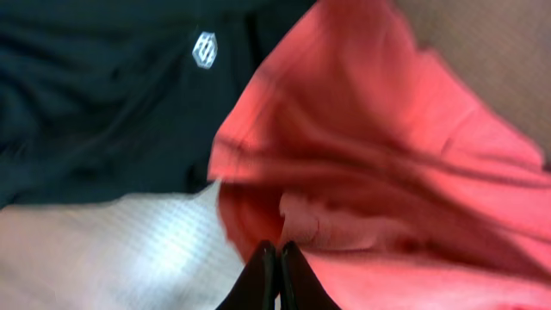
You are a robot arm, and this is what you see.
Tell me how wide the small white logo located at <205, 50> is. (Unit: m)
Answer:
About 0.016 m, judging by the image.
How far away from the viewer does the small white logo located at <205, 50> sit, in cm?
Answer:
The camera is 19.1 cm from the small white logo located at <205, 50>.
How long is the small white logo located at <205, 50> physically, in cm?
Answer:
Around 2.4 cm long.
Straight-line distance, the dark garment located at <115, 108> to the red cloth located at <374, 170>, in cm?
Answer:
Just about 20.2 cm.
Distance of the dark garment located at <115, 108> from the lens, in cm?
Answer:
I'd say 20.5 cm.
